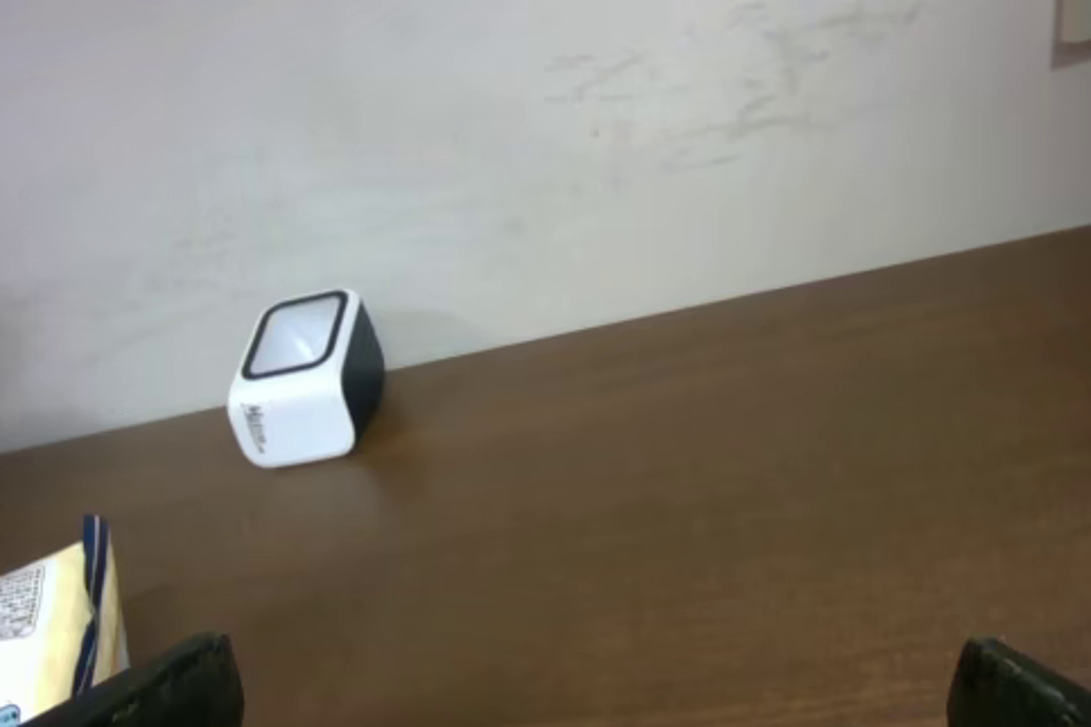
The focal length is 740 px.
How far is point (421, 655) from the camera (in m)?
0.342
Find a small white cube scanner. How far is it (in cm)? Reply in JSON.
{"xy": [306, 393], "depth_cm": 51.0}
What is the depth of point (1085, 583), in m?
0.290
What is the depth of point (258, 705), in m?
0.338
